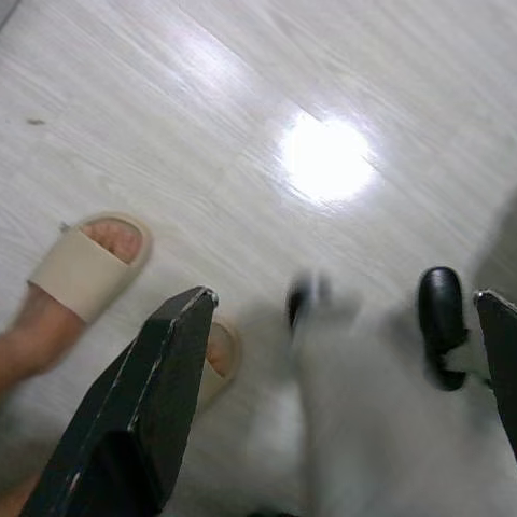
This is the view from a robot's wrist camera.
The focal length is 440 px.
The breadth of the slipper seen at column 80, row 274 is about 4 inches.
